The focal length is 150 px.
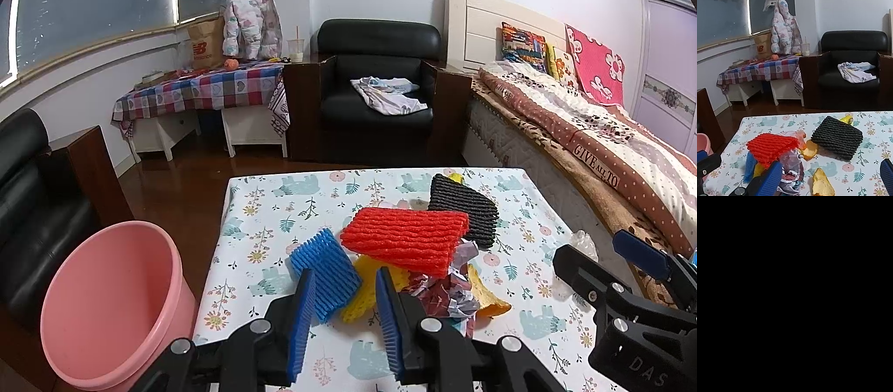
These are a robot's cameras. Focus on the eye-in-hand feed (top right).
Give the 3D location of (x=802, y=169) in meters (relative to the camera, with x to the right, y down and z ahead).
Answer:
(0.008, 0.109, 0.207)

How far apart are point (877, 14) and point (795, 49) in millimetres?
1160

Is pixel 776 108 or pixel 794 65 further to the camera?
pixel 776 108

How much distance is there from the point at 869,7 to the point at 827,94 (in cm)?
128.1

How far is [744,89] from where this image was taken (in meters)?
1.97

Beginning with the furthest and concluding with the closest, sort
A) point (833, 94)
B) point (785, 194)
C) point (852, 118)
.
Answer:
1. point (833, 94)
2. point (852, 118)
3. point (785, 194)

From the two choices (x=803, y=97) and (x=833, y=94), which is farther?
(x=803, y=97)

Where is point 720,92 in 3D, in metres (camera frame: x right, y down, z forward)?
(-1.132, -0.117, 2.023)

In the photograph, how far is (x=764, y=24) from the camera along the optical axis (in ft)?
7.30

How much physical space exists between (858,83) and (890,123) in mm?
874

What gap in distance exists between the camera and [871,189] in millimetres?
183

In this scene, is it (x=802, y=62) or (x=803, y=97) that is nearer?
(x=802, y=62)

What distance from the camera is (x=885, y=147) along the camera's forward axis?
0.853ft

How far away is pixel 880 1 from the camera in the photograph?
133.5cm

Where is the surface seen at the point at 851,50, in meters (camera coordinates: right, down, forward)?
(0.628, -0.575, 1.562)

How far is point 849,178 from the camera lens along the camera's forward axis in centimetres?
21.7

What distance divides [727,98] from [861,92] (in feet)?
6.14

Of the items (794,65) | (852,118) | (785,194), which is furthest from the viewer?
(794,65)

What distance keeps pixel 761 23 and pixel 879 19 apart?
5.918 feet

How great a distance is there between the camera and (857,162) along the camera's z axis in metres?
0.25

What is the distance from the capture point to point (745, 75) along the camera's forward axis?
1.74m

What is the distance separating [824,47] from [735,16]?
63.21 inches

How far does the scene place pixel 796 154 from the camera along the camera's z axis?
20.2 cm
